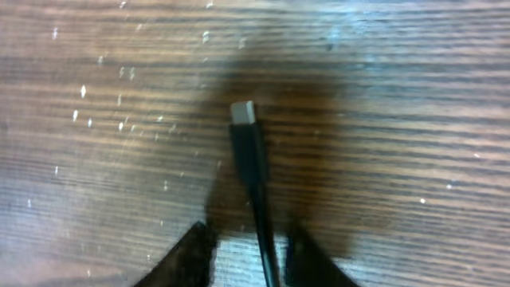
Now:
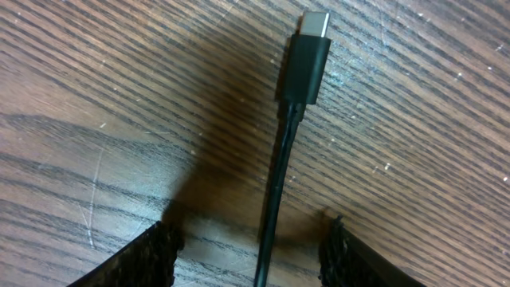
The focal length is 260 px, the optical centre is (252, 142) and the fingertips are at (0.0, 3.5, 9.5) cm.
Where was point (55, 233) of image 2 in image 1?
out of view
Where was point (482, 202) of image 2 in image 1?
[413, 230]
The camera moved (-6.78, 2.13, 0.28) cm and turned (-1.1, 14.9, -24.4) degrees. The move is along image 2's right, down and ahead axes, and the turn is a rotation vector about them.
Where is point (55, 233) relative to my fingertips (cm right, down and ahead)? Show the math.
In image 1: out of view, so can't triangulate
Estimated depth ≈ 10.0 cm
Right of the camera ≈ -7.7 cm
Down from the camera ≈ 3.6 cm
From the fingertips = (right, down, depth) − fingertips = (-7.7, 3.6, 10.0) − (0.0, 3.5, 9.5) = (-7.7, 0.1, 0.5) cm
Between the fingers? no
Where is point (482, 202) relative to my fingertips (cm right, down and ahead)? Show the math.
In image 1: (413, 230)
Lens distortion: small
Without the rotation = (413, 230) rotated by (1.1, -14.9, 24.4) degrees = (289, 256)
Disparity in x = 289 − 482 = -193 px
Pixels from centre = 289 − 252 = 37 px
Depth = (focal length × move right − pixels from centre × move ahead) / disparity = (260 × (-6.78) − 37 × 0.28) / (-193) = (-1762.8 − 10.36) / (-193) = -1773.16 / (-193) = 9.2 cm
Right of the camera = (x − centre x) × depth / focal length = (482 − 252) × 9.2 / 260 = 8.1 cm
Down from the camera = (y − centre y) × depth / focal length = (202 − 142) × 9.2 / 260 = 2.1 cm
From the fingertips = (right, down, depth) − fingertips = (8.1, 2.1, 9.2) − (0.0, 3.5, 9.5) = (8.1, -1.4, -0.3) cm
Between the fingers? no
